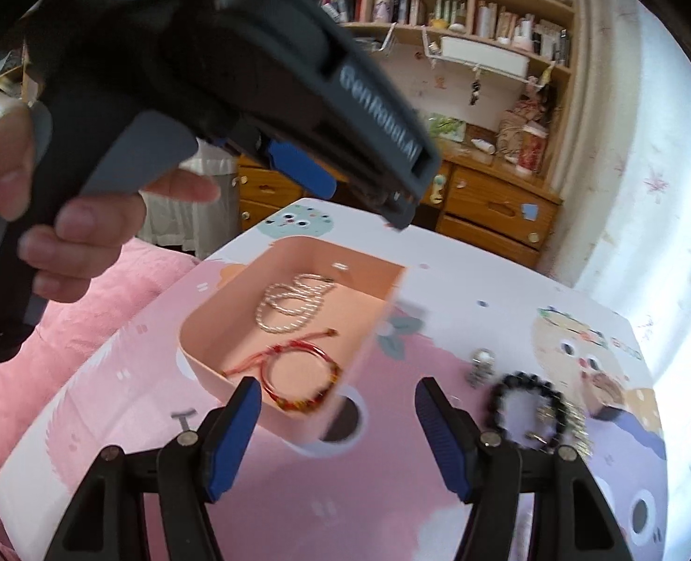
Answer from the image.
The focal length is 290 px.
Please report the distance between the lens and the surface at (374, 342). 25.4cm
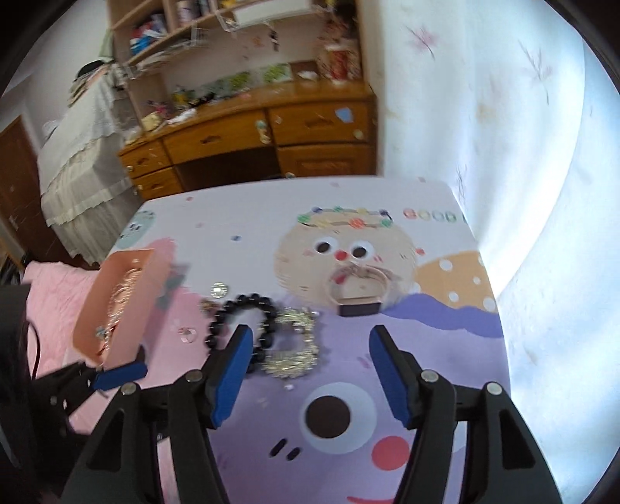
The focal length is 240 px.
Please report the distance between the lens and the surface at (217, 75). 92.7cm
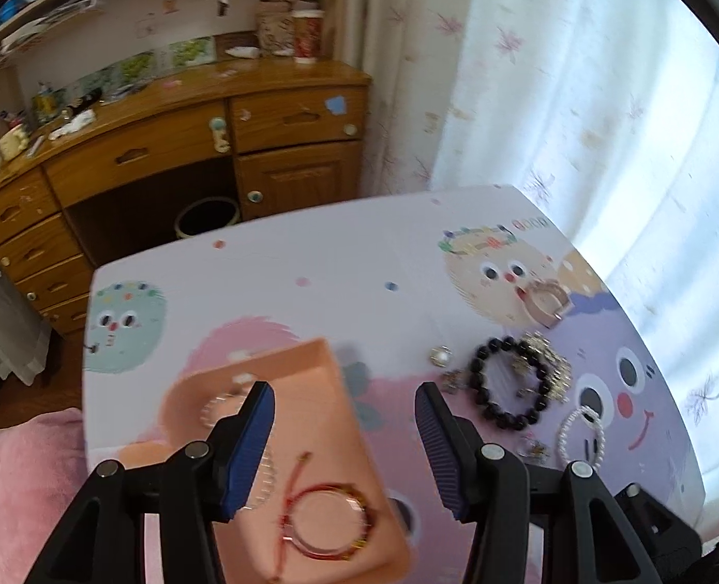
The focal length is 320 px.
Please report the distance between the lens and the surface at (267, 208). 84.4cm
